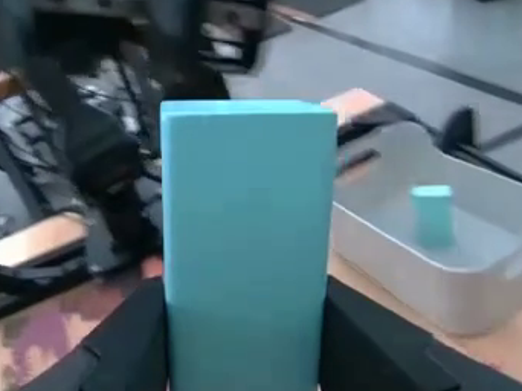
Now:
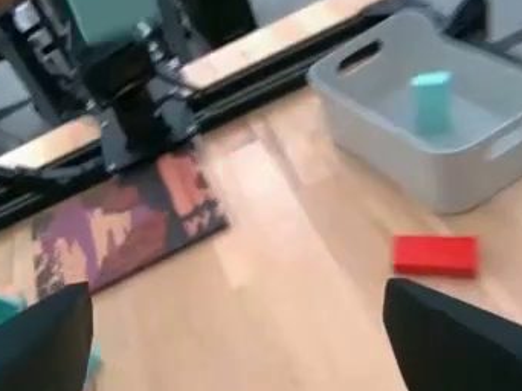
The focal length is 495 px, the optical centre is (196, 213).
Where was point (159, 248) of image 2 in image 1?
hidden
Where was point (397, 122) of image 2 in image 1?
[397, 233]
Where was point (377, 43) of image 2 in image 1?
[373, 153]
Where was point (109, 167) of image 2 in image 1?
[91, 268]
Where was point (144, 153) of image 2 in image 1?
[130, 256]
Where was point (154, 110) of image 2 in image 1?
[142, 211]
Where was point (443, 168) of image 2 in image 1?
[457, 287]
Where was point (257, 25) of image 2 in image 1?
hidden
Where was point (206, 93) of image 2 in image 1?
hidden
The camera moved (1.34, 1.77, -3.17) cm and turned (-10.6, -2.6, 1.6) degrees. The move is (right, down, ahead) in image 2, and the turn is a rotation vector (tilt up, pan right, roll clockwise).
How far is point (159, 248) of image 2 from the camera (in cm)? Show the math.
In image 1: hidden, so can't triangulate
Depth ≈ 51.0 cm
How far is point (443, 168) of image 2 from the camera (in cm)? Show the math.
In image 1: (457, 287)
Lens distortion: small
Corrected for the turn = (457, 287) rotated by (10.6, 2.6, -1.6) degrees = (485, 188)
Disparity in x = 485 - 443 = 42 px
Pixels from centre = 485 - 196 = 289 px
Depth = (focal length × move right - pixels from centre × move ahead) / disparity = (495 × 1.34 - 289 × (-3.17)) / 42 = (663.3 - (-916.13)) / 42 = 1579.43 / 42 = 37.6 cm
